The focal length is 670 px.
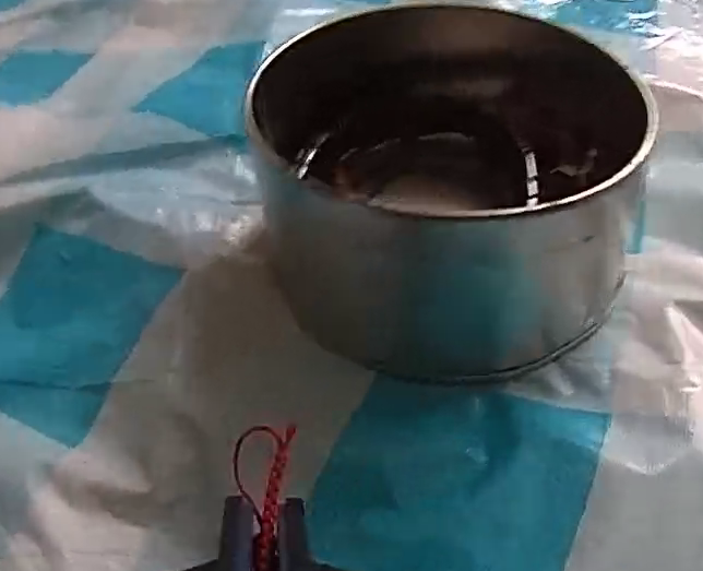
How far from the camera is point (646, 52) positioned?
0.727ft

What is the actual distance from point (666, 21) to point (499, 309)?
0.18 metres

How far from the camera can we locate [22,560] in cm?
12.5

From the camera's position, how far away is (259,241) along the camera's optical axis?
18.1 centimetres

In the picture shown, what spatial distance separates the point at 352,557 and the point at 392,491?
0.02 meters

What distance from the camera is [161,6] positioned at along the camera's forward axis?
0.905ft

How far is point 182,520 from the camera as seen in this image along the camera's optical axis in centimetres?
13.1

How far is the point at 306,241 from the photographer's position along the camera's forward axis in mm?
143

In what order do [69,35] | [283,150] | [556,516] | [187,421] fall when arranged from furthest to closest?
[69,35], [283,150], [187,421], [556,516]

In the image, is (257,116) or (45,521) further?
(257,116)

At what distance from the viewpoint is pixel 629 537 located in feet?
0.38

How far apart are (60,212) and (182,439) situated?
8.5 cm

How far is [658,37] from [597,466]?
0.18 metres

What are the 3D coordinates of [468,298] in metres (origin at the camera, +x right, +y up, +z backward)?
(0.024, -0.002, -0.133)

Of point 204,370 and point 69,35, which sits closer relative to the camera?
point 204,370

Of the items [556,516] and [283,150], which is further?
[283,150]

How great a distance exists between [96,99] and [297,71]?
0.10 metres

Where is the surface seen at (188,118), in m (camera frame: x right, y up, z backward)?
(-0.052, 0.056, -0.213)

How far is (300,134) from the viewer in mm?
179

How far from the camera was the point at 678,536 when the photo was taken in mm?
115

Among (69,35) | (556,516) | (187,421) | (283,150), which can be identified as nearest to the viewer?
(556,516)

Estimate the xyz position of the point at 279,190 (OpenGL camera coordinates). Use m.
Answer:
(-0.015, 0.020, -0.139)

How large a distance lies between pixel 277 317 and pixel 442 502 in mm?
63
